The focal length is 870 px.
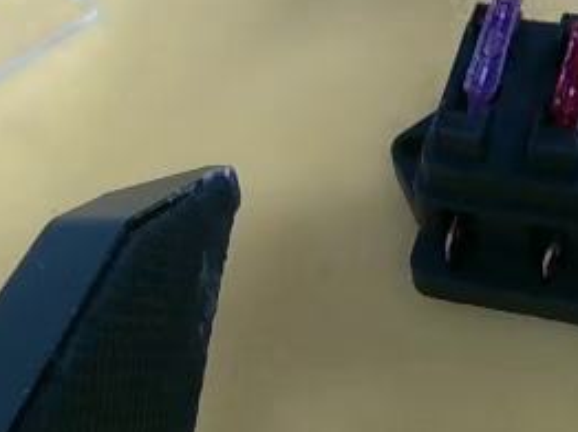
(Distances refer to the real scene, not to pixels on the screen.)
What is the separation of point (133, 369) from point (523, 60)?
0.315 ft

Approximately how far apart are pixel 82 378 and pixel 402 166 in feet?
0.351

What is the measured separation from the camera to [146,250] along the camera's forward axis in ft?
0.268

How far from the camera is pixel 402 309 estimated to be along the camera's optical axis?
0.530 feet

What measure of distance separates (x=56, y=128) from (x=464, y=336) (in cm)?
9.8

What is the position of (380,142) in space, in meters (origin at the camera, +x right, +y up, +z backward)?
(0.019, 0.015, -0.177)

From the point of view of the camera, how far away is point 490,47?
0.477 feet

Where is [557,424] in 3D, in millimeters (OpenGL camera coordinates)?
(44, -35, -143)

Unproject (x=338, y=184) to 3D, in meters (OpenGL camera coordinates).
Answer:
(0.010, 0.006, -0.175)

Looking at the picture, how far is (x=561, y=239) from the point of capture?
14.2 cm

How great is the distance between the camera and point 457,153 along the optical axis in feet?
0.460

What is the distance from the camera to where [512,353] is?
15.3cm

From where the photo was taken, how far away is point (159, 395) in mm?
85

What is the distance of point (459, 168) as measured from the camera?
13.9 cm

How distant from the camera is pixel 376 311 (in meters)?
0.162

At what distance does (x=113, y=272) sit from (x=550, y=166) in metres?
0.081
